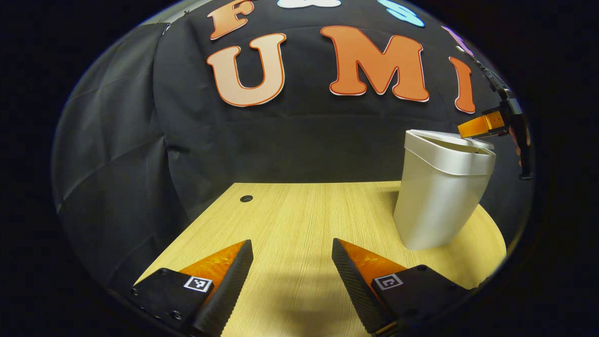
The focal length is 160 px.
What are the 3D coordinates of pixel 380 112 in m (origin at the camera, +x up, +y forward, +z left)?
(0.209, 0.452, -0.265)

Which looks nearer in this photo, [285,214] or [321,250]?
[321,250]

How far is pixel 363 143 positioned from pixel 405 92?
0.854 ft

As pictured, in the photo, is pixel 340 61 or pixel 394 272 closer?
pixel 394 272

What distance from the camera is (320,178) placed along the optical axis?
2.044 ft

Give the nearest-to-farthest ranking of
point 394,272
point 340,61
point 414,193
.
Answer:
point 394,272 < point 414,193 < point 340,61

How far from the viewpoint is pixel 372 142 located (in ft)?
1.692

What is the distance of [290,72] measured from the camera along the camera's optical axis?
1.330 ft

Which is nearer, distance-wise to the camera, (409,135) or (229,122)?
(409,135)

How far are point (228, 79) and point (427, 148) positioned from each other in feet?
1.888

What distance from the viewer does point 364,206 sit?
1.634ft

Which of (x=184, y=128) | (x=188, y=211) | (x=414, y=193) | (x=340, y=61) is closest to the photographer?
(x=414, y=193)

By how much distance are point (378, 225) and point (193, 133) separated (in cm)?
71.4

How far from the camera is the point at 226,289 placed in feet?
0.199

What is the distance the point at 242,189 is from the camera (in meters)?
0.663

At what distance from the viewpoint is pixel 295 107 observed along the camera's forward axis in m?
0.474

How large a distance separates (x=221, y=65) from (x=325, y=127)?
430 mm

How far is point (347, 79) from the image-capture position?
1.325ft

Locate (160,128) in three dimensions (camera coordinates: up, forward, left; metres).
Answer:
(0.171, 0.407, 0.502)

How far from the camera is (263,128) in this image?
522mm

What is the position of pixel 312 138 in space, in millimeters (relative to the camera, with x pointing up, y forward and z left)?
(114, 532, -45)

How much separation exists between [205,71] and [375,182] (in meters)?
0.820

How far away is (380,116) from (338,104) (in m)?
0.151
